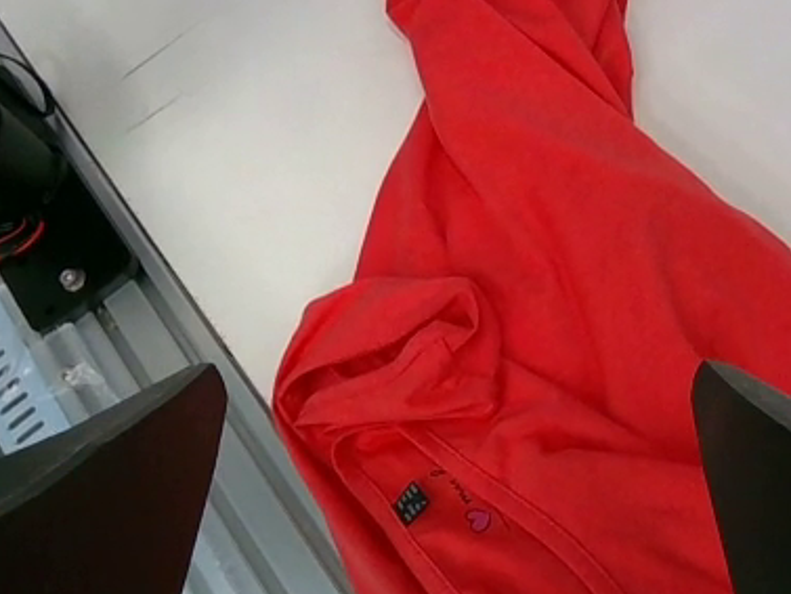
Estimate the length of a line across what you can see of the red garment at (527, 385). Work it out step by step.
True span ~ 25.2 cm
Edge pixels: (314, 497), (787, 251)
Span in pixels = sqrt((787 - 314)**2 + (497 - 251)**2) = 533 px
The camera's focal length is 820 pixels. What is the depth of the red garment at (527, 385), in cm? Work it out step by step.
Depth = focal length * true span / span in pixels = 820 * 25.2 / 533 = 38.8 cm
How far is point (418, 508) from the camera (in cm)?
36.6
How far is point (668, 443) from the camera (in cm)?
36.2
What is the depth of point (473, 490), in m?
0.366
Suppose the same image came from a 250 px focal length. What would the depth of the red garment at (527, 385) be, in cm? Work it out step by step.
Depth = focal length * true span / span in pixels = 250 * 25.2 / 533 = 11.8 cm
